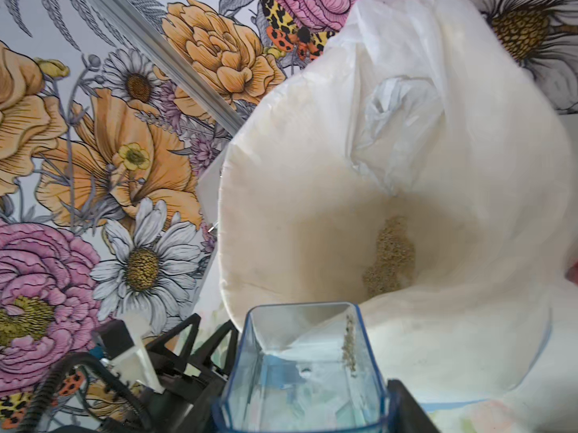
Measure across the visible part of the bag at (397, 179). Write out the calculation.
True size ≈ 27.1 cm
Edge pixels: (249, 118), (564, 249)
Size in the image = √((564 − 249)² + (249 − 118)²) = 341 px
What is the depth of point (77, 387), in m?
0.574
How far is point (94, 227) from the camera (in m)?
0.556
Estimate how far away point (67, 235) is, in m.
0.524
